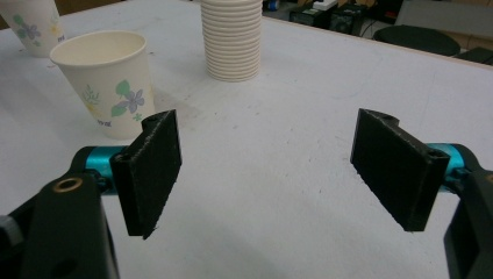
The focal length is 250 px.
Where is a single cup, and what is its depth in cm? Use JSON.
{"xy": [107, 81], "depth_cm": 19.5}
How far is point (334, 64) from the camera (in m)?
0.357
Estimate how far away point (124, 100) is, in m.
0.213
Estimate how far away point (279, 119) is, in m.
0.263
